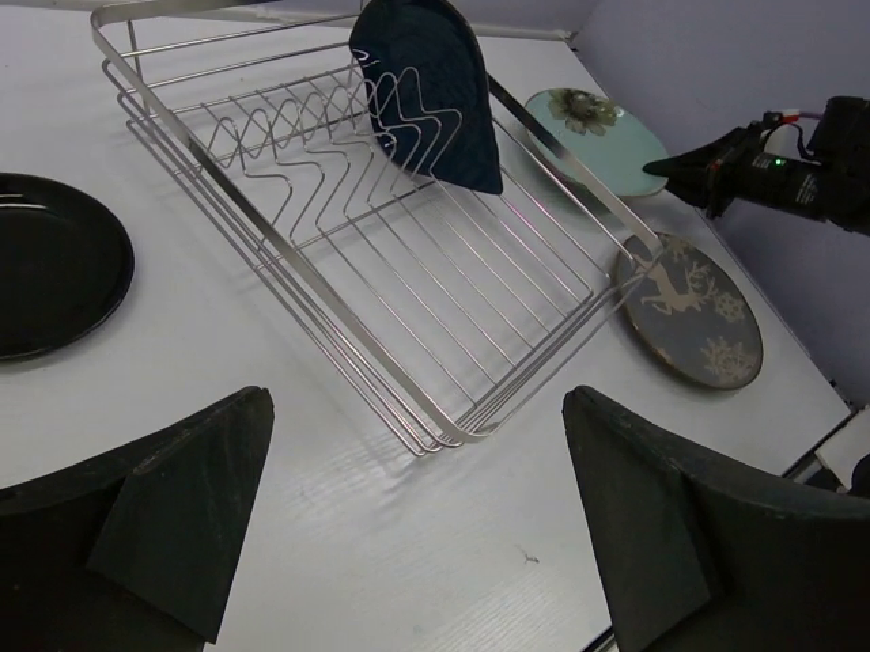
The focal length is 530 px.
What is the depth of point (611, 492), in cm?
11.2
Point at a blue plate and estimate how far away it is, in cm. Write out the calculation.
Position in the image: (602, 135)
Endpoints: (555, 88), (660, 189)
Span in the image = √((660 − 555)² + (189 − 88)²) = 146 px
Physical span ≈ 19.0 cm
Depth = focal length × physical span / span in the image = 530 × 19.0 / 146 = 69.0 cm
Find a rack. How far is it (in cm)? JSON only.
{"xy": [445, 298], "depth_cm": 50.4}
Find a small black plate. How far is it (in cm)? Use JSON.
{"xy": [64, 245], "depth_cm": 38.1}
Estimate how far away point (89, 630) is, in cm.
7.5
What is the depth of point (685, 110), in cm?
81.7
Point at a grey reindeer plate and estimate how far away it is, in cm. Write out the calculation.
Position in the image: (687, 311)
Endpoints: (647, 278), (759, 371)
Span in the image = √((759 − 647)² + (371 − 278)²) = 146 px
Physical span ≈ 16.7 cm
Depth = focal length × physical span / span in the image = 530 × 16.7 / 146 = 60.6 cm
